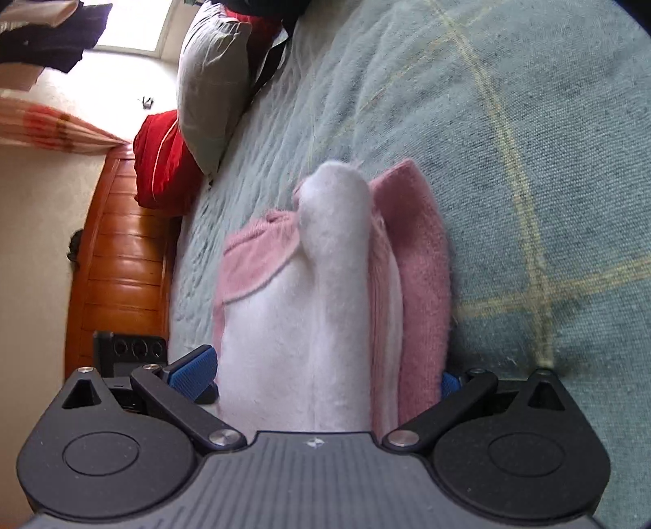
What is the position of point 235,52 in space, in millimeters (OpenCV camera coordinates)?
(-168, -479, 493)

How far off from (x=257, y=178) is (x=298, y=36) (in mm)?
243

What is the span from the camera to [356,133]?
187mm

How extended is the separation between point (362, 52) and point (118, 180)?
68.17 inches

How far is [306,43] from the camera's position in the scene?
0.307 metres

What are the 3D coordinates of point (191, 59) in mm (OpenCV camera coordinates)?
(-314, -556, 571)

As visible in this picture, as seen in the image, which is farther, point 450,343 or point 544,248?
point 450,343

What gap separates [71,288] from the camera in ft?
3.845

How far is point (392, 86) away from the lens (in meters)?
0.158

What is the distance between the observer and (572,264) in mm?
74

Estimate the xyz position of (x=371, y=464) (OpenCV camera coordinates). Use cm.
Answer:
(1.1, 3.6, 5.1)

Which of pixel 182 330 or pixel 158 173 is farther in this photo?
pixel 158 173

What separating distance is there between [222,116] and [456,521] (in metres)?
0.768

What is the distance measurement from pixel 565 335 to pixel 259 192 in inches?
13.46

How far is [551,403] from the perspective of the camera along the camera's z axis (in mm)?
65

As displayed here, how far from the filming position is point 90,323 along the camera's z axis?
1.142 metres

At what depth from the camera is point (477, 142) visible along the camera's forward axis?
0.108m

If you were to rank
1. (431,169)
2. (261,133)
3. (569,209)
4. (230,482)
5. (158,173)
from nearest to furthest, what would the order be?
1. (230,482)
2. (569,209)
3. (431,169)
4. (261,133)
5. (158,173)

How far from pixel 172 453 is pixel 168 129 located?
139.9 cm

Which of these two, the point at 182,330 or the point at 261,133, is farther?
the point at 182,330

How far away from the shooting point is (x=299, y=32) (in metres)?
0.347

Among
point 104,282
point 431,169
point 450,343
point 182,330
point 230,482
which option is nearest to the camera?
point 230,482

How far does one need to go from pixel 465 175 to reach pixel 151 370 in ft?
0.471
